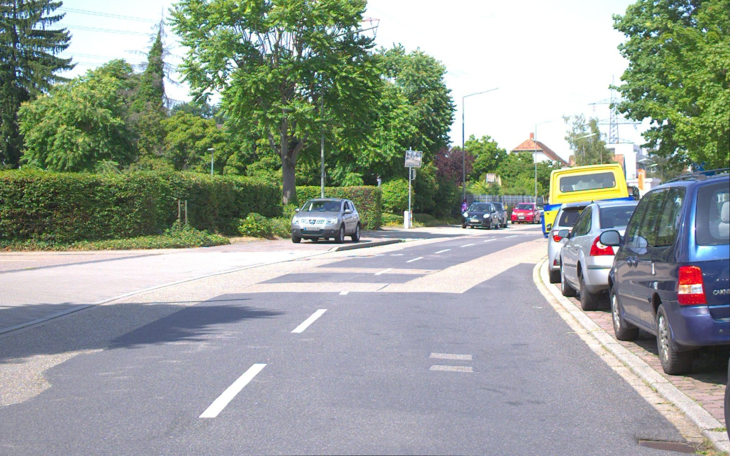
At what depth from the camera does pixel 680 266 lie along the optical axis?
10798 mm

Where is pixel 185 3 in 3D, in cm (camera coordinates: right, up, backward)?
(-773, 954, -5684)

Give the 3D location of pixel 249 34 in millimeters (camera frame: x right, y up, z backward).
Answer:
(-4575, 7595, -52711)

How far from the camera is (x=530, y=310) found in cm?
1724

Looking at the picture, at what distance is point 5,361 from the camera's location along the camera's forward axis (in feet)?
40.1

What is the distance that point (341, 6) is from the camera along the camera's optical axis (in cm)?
5367

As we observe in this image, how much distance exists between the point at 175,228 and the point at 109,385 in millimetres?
31429

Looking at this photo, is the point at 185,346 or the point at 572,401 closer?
the point at 572,401

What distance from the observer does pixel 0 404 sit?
9.70 m

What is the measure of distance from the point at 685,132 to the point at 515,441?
38186 mm

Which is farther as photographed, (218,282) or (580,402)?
(218,282)

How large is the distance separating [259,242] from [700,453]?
32.5m

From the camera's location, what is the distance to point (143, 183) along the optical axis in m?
41.0

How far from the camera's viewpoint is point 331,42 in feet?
175

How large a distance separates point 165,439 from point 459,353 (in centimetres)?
509

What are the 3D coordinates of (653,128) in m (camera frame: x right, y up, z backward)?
(11.26, 3.65, -50.54)

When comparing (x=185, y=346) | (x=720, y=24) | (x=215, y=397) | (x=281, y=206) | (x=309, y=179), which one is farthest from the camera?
(x=309, y=179)

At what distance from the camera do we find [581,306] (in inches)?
707

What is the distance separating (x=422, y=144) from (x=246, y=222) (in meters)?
25.1

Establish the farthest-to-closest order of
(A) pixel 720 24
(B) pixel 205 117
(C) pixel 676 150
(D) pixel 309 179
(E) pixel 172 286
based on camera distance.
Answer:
(B) pixel 205 117 > (D) pixel 309 179 > (C) pixel 676 150 > (A) pixel 720 24 > (E) pixel 172 286

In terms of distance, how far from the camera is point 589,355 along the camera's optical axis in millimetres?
12655

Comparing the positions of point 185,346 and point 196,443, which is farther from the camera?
point 185,346

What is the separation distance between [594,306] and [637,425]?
8.97m
